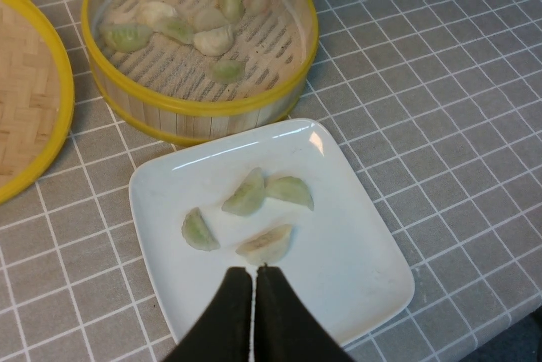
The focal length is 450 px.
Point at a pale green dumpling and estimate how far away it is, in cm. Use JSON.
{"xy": [286, 189], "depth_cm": 46.5}
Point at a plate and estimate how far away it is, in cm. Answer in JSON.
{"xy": [345, 267], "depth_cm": 45.4}
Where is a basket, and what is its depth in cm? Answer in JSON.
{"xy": [188, 109], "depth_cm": 44.1}
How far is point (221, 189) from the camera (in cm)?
47.3
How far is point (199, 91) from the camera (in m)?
0.50
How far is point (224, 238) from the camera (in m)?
0.45
